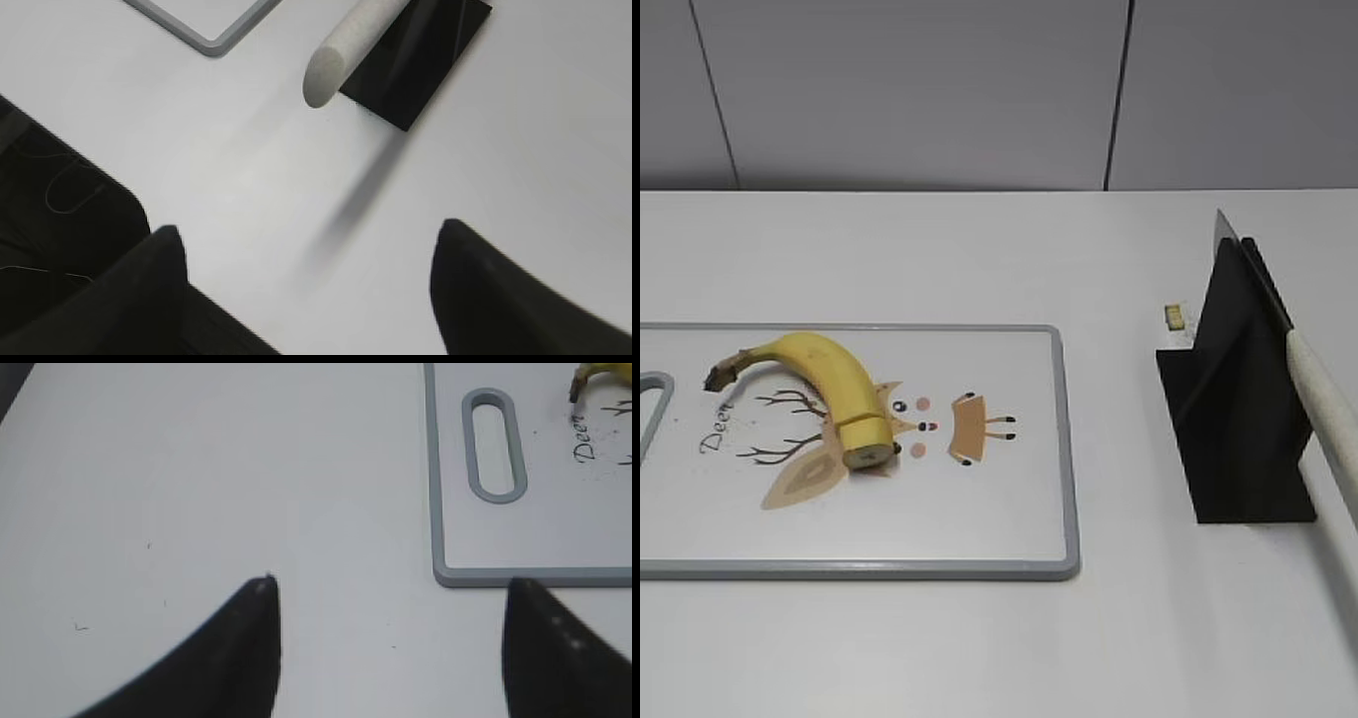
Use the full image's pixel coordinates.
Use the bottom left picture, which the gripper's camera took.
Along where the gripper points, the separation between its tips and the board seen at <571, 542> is 9.4 in.
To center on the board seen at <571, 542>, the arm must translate right.
